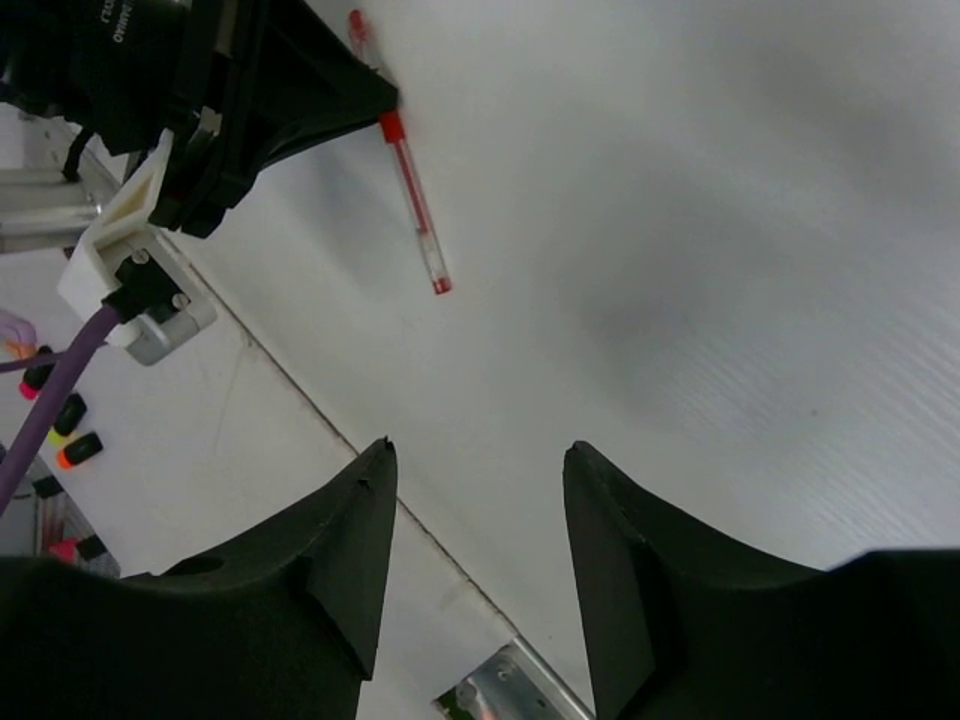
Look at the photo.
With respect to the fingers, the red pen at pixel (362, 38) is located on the left.
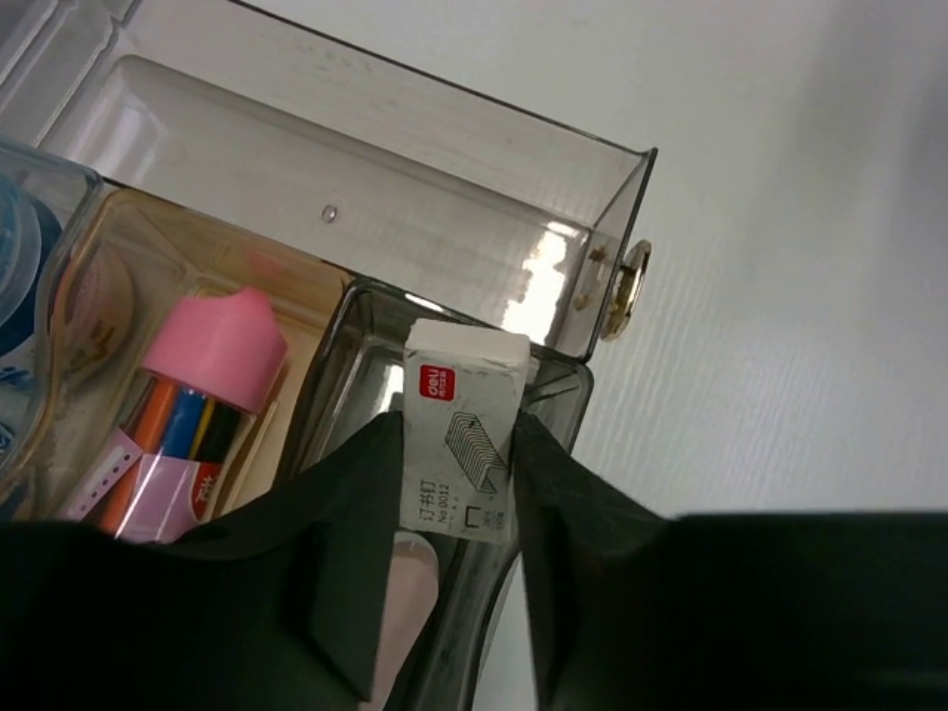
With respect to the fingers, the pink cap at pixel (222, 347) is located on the left.
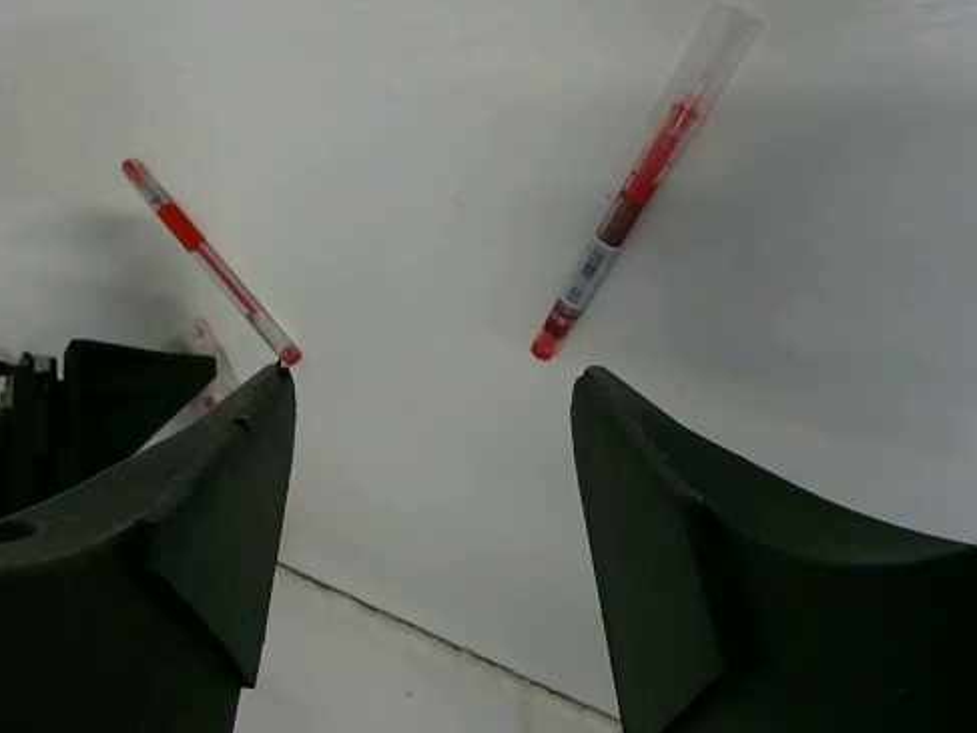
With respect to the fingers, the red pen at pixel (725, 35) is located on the right.
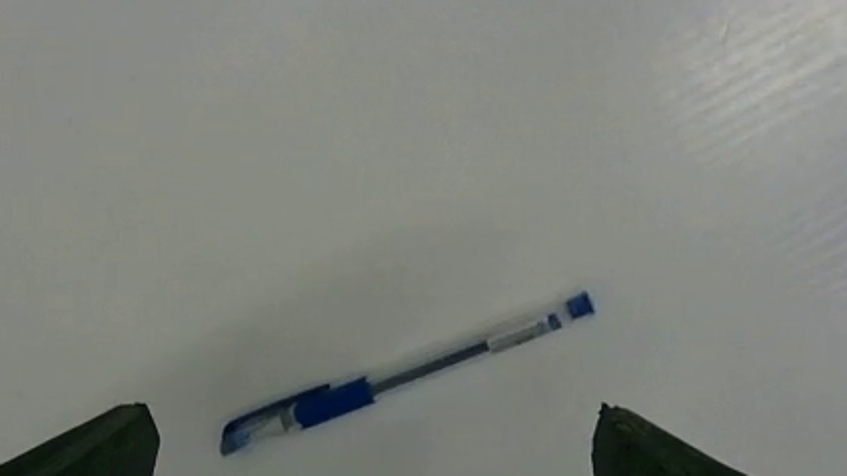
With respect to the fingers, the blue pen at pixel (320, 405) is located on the left.
